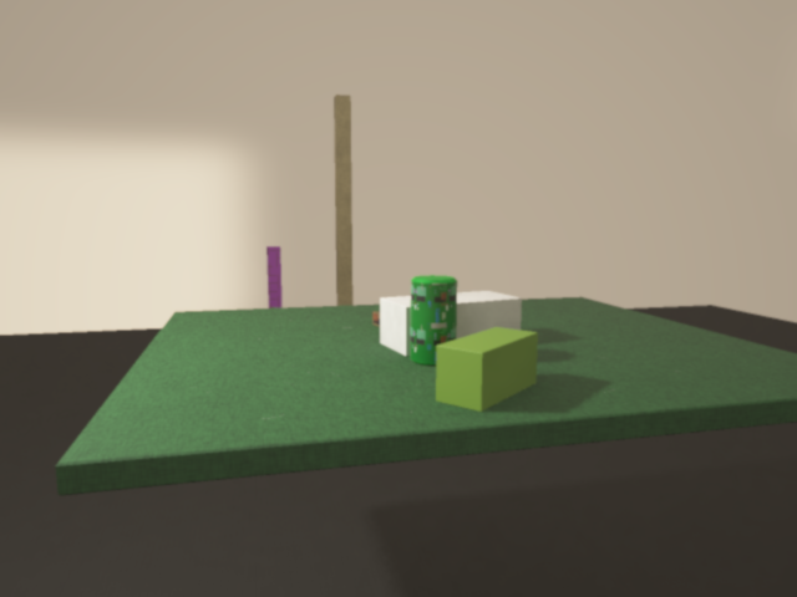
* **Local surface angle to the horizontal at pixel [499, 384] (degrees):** 90
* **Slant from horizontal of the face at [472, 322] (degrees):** 90
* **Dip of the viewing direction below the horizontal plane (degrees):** 8
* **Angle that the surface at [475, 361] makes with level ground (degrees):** 90
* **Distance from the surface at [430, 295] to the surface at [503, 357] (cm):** 17.4
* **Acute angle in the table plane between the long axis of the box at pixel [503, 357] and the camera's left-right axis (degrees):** 52
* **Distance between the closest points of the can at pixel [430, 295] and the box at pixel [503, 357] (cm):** 7.5
